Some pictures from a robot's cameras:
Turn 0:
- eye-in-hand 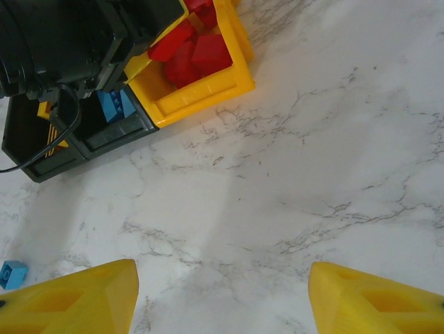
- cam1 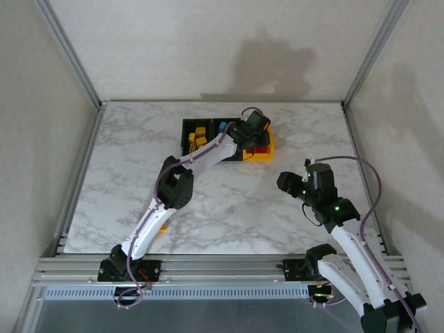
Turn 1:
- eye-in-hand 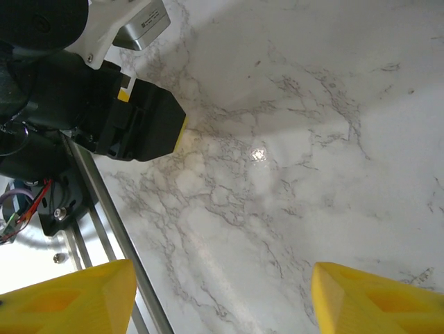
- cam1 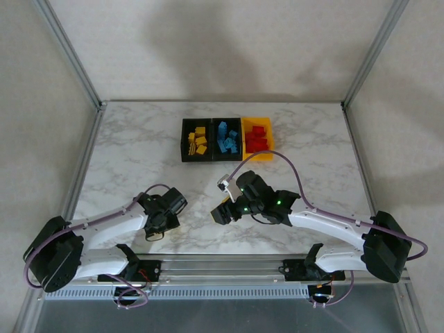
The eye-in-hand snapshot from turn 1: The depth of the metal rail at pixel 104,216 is 29.7 cm.
